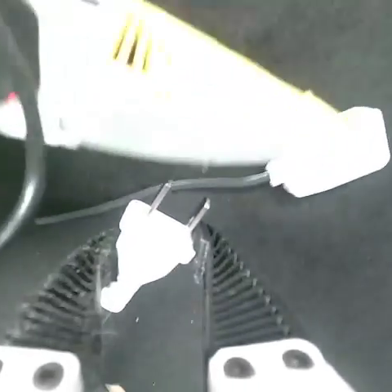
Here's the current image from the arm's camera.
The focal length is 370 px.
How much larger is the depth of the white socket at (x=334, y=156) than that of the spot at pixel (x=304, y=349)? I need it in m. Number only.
0.105
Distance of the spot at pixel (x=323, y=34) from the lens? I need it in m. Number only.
0.187
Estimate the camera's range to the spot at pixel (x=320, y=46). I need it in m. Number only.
0.189
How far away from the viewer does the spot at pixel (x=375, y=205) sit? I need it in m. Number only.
0.217
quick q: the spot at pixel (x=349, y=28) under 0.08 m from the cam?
no
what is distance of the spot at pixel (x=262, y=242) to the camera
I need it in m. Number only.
0.217
